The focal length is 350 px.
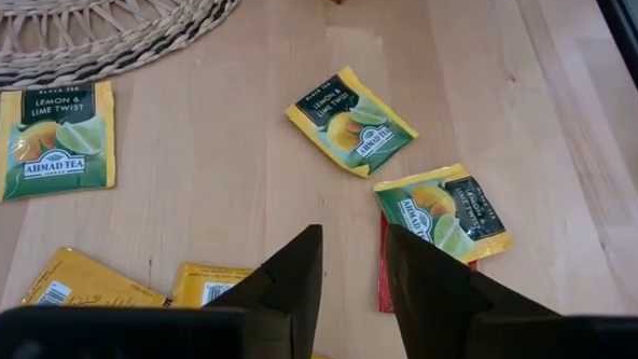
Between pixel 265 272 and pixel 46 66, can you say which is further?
pixel 46 66

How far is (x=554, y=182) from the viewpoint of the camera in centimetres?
25.9

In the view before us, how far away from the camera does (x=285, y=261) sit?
3.07 inches

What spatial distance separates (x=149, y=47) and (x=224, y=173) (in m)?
0.112

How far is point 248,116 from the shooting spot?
9.66 inches

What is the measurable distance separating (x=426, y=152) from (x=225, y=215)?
14.7cm

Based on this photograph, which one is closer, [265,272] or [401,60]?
[265,272]

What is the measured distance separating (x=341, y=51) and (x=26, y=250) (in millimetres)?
247

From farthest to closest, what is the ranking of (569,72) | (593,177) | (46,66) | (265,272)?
(569,72), (593,177), (46,66), (265,272)

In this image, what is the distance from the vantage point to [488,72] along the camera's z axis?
29.1 cm

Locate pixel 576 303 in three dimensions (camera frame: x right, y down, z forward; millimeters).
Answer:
(168, 81, 226)

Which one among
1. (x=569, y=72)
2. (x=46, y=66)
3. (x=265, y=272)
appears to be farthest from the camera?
(x=569, y=72)

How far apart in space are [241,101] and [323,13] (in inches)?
4.36

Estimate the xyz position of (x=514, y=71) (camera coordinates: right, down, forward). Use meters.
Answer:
(0.166, -0.092, 0.295)

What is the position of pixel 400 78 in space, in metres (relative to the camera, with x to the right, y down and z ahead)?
(0.064, -0.080, 0.277)

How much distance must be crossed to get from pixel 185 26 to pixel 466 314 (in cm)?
27.6

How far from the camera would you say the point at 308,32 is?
282mm

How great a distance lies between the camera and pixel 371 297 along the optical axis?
21.0 centimetres

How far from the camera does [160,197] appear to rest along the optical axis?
8.48 inches

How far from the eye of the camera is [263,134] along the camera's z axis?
0.242 meters

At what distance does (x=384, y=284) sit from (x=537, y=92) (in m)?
0.212

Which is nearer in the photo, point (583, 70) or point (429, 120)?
point (429, 120)

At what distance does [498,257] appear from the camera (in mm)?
231
